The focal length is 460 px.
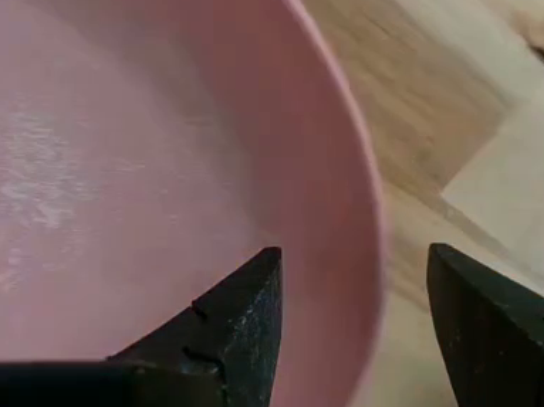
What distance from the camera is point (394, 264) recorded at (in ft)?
0.502

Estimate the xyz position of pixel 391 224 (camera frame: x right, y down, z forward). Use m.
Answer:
(0.039, 0.007, 0.148)

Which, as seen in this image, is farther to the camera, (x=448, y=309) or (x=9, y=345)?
(x=9, y=345)

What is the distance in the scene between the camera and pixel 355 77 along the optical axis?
13.2cm

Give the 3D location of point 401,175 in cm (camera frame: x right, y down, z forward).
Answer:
(4.1, -0.9, 14.2)

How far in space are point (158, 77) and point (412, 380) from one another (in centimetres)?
13.6

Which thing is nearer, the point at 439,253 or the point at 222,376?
the point at 222,376

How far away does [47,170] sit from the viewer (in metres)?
0.140

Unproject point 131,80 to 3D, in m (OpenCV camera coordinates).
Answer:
(-0.039, -0.035, 0.132)

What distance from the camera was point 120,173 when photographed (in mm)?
141

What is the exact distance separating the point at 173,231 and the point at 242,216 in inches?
0.86

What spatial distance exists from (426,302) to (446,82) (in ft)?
0.247

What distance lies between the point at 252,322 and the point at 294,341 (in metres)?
0.091

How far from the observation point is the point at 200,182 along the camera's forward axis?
0.465ft

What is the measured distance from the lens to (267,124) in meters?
0.131

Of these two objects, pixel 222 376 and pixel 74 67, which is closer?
pixel 222 376

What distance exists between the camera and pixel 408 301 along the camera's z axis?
0.158m

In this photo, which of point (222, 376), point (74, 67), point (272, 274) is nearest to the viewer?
point (222, 376)

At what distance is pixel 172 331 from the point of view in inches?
2.67

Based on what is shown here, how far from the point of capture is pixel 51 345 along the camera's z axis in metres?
0.158

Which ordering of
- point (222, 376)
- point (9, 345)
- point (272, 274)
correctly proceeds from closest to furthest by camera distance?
1. point (222, 376)
2. point (272, 274)
3. point (9, 345)

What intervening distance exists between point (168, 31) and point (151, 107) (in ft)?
0.073
